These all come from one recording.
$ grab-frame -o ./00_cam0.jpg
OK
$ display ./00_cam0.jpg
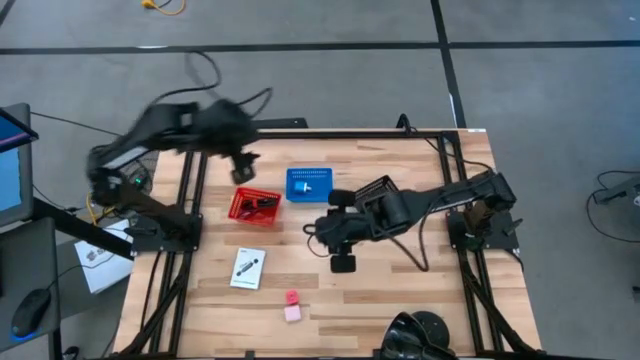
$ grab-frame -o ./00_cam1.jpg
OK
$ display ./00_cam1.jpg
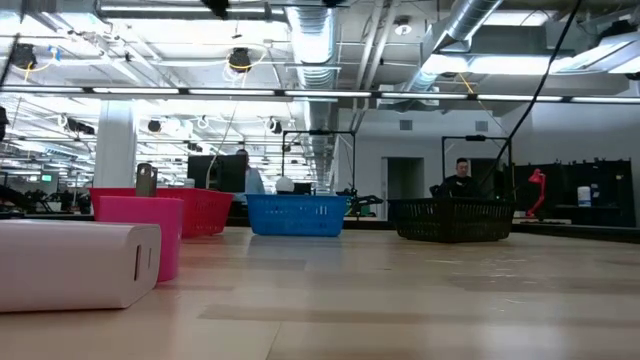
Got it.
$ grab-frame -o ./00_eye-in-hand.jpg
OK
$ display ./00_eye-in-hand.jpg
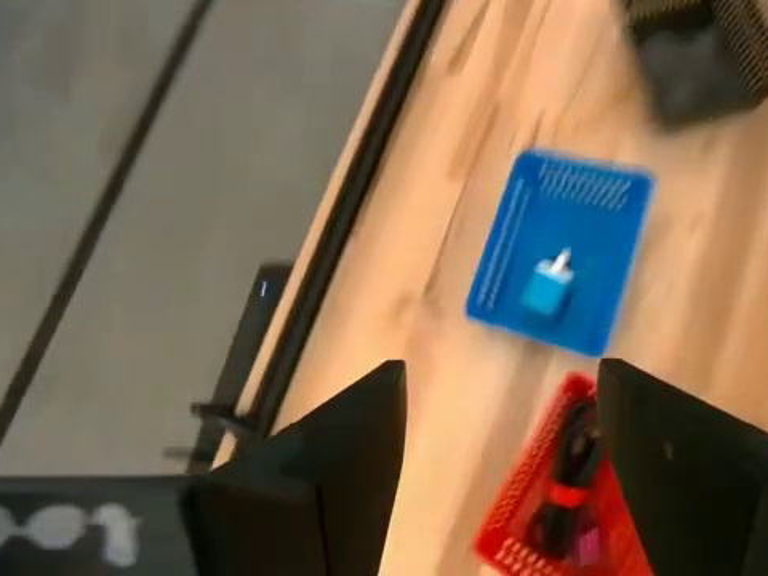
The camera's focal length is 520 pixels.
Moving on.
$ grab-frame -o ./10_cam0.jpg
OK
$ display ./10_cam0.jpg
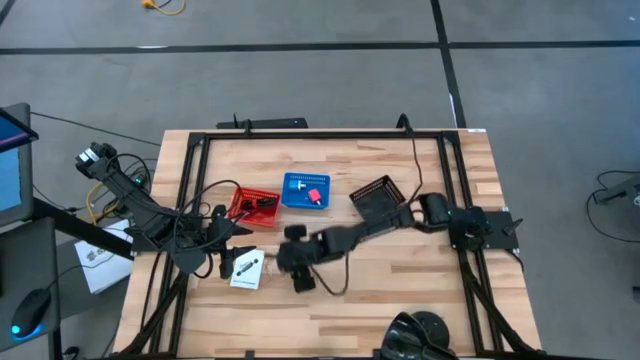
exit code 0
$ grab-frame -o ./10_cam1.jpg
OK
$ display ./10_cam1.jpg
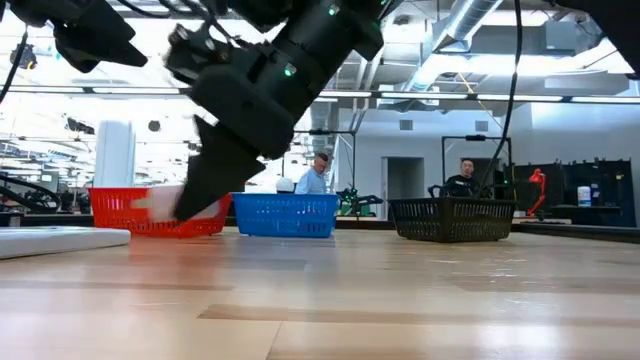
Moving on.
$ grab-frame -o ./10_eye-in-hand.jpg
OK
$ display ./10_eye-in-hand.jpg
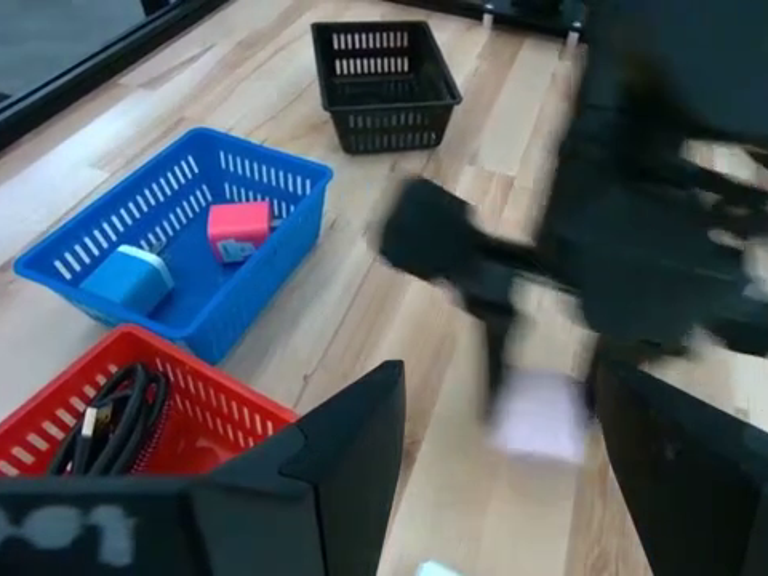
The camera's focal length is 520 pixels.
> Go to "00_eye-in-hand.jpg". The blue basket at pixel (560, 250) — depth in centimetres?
46.9cm
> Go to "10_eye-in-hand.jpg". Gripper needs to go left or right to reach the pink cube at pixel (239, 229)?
Left
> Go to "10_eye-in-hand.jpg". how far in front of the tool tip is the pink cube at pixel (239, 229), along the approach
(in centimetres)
23.7cm
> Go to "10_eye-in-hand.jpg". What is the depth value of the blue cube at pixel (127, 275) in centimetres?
30.7cm
